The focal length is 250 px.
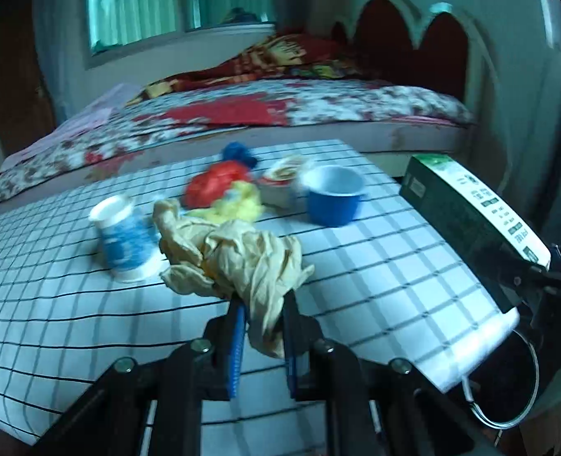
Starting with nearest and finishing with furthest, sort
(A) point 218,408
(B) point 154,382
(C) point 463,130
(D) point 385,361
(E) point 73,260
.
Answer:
(B) point 154,382 → (A) point 218,408 → (D) point 385,361 → (E) point 73,260 → (C) point 463,130

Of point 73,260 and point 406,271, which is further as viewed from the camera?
point 73,260

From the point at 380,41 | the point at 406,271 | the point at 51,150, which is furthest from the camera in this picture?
the point at 380,41

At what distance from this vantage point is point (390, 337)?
186 mm

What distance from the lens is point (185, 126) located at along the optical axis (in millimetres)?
541

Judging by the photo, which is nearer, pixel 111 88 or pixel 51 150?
pixel 51 150

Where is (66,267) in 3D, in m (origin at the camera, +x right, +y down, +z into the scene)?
(-0.302, 0.055, 0.259)

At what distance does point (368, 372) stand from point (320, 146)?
517 millimetres

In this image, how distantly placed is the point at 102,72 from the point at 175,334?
214.8 cm

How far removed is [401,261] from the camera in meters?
0.26

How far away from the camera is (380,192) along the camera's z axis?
370mm

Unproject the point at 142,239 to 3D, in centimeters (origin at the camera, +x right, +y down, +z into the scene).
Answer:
(-14.7, 1.1, 24.2)

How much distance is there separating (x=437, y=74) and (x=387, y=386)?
4.147ft

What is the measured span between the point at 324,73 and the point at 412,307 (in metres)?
1.34

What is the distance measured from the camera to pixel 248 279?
0.11 meters

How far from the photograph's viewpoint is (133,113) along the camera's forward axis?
691 mm

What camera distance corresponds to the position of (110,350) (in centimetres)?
17.5

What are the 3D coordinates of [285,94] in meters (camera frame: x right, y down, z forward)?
(0.019, -0.373, 0.637)

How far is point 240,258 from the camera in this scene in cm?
11.5

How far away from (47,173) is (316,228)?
0.70 metres

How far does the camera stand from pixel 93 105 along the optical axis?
1.16 meters

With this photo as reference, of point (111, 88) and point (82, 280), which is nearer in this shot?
point (82, 280)

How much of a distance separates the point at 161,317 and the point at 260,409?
5.05 inches
